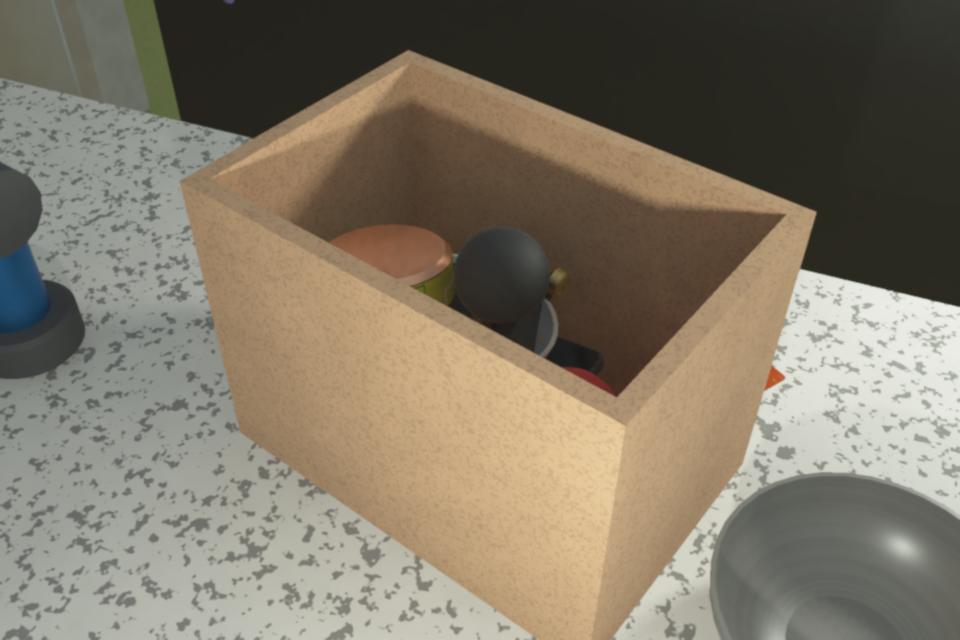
Input: Estimate how far from the lens the ball at column 501, row 275 is. A rough figure will do. Answer in a sentence.
Output: The distance from the camera to the ball at column 501, row 275 is 0.56 meters.
Input: I'm trying to tell which is farther from the camera, pixel column 760, row 379 or pixel column 449, row 193. Answer in a sentence.
Output: Of pixel column 760, row 379 and pixel column 449, row 193, the one sitting further away is pixel column 449, row 193.
Input: camera to pixel column 674, row 482 distance pls
A rough figure will do. Answer in a sentence.
Output: The range from the camera to pixel column 674, row 482 is 0.56 meters.
